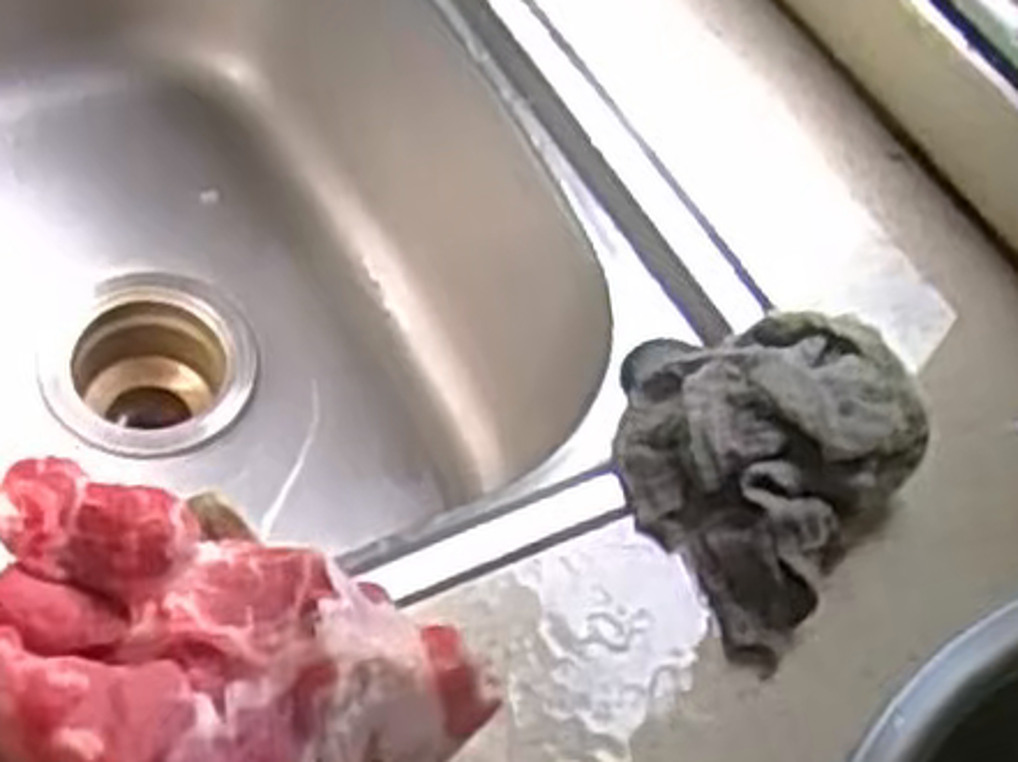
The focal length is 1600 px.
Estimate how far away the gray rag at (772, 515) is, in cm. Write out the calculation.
Edges: (768, 314), (766, 674)
Physical span ~ 12.1 cm
Span in the image = sqrt((768 - 766)**2 + (674 - 314)**2) = 360 px
Distance = focal length * physical span / span in the image = 1600 * 12.1 / 360 = 53.8 cm
